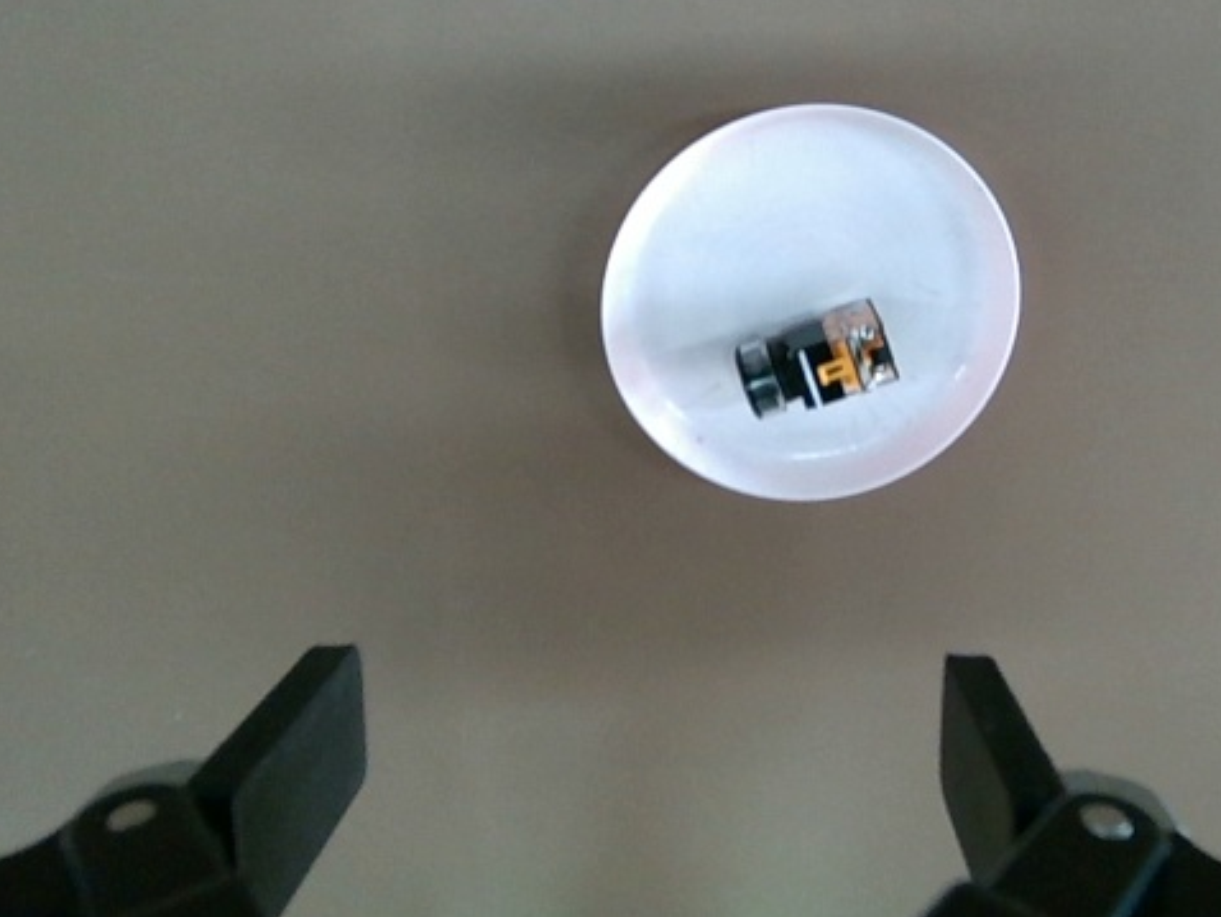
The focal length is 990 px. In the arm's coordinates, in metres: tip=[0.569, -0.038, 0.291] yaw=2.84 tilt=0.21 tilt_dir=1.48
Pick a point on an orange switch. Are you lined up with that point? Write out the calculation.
Orange switch: pixel (821, 363)
Going straight down, the gripper lands at: (665, 246)
Gap right in the picture ≈ 0.066 m
Gap up in the picture ≈ -0.046 m
Picture right, in the arm's axes = (cos(yaw), sin(yaw)) = (cos(2.84), sin(2.84)) = (-0.955, 0.297)
Picture up, in the arm's axes = (-sin(yaw), cos(yaw)) = (-0.297, -0.955)
Move = gap right × picture right + gap up × picture up = 0.066 × (-0.955, 0.297) + (-0.046) × (-0.297, -0.955) = (-0.049, 0.064) m
New position = tip + move = (0.569, -0.038) + (-0.049, 0.064) = (0.520, 0.026) m
Length of the move = √((-0.049)² + 0.064²) = 0.081 m
Lined up (within 0.02 m)? 0.081 ≥ 0.02, so no
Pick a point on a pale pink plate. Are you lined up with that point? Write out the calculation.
Pale pink plate: pixel (696, 369)
Going straight down, the gripper lands at: (665, 246)
Gap right in the picture ≈ 0.012 m
Gap up in the picture ≈ -0.060 m
Picture right, in the arm's axes = (cos(yaw), sin(yaw)) = (cos(2.84), sin(2.84)) = (-0.955, 0.297)
Picture up, in the arm's axes = (-sin(yaw), cos(yaw)) = (-0.297, -0.955)
Move = gap right × picture right + gap up × picture up = 0.012 × (-0.955, 0.297) + (-0.060) × (-0.297, -0.955) = (0.006, 0.061) m
New position = tip + move = (0.569, -0.038) + (0.006, 0.061) = (0.575, 0.023) m
Length of the move = √(0.006² + 0.061²) = 0.061 m
Lined up (within 0.02 m)? 0.061 ≥ 0.02, so no
